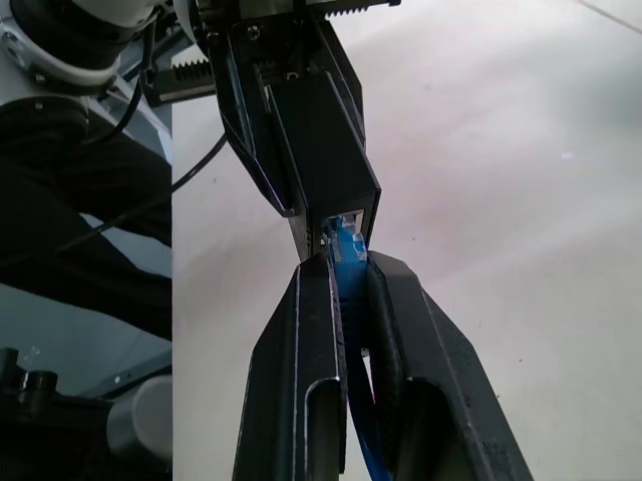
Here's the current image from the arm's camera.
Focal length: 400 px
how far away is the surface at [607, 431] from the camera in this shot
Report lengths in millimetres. ~156 mm
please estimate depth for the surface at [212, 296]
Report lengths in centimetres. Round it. ~29 cm
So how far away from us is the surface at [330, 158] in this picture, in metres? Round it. ~0.10 m
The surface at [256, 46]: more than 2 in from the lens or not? Yep
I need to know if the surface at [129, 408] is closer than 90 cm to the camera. Yep
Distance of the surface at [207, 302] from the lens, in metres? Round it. ~0.29 m
